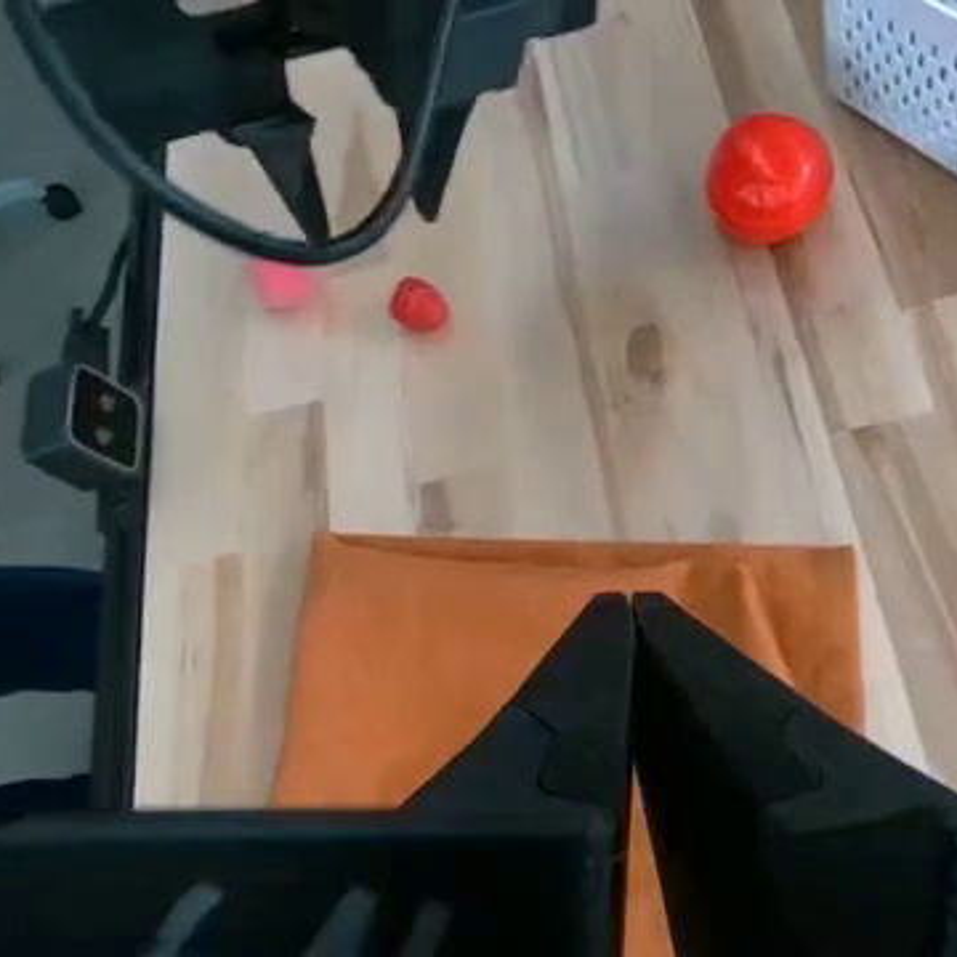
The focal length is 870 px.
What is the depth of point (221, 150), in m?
0.50
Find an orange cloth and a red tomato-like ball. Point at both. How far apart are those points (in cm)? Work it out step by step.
Orange cloth: at (437, 615), depth ≈ 35.0 cm
Red tomato-like ball: at (772, 163), depth ≈ 36.3 cm
Gap across the image ≈ 23.4 cm
Depth gap = 36.3 - 35.0 = 1.3 cm
Distance = √(gap across the image² + depth gap²) = √(23.4² + 1.3²) = 23.4 cm
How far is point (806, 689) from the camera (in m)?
0.32
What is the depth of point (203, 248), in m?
0.47
